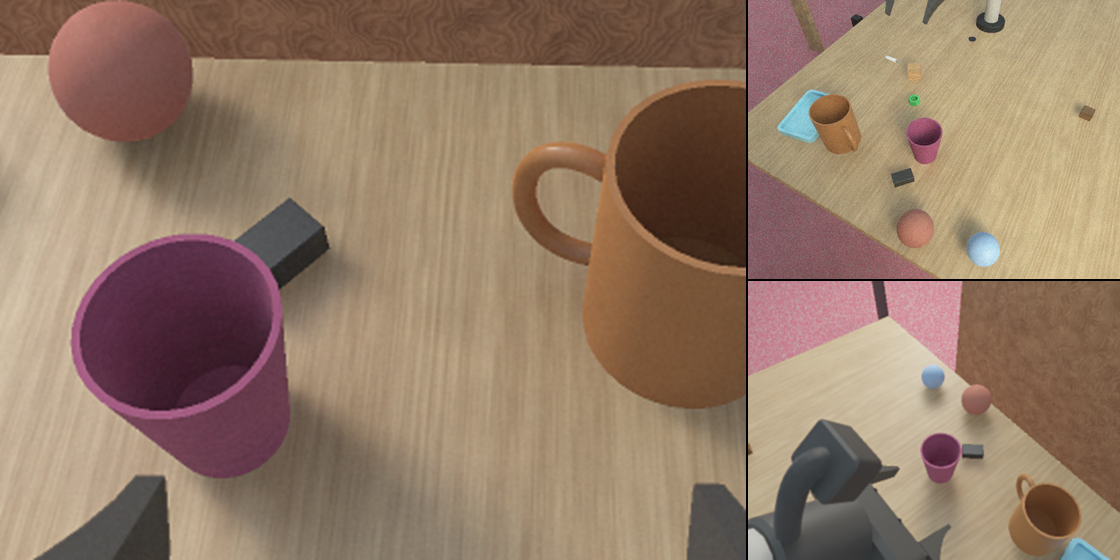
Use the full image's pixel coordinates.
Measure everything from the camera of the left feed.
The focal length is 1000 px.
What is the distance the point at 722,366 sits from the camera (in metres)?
0.368

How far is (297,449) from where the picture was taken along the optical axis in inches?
16.07

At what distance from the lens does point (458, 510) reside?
388mm

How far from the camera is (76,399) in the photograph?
430mm

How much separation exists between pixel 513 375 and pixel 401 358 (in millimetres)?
48

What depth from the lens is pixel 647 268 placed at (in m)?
0.334

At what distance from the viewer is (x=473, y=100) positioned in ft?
1.630

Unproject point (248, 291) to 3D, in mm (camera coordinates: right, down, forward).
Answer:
(-47, 4, 377)

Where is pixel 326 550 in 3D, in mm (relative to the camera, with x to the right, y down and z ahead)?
(-18, 104, 385)

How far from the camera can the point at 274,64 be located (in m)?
0.523

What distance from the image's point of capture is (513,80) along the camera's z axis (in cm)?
50.1
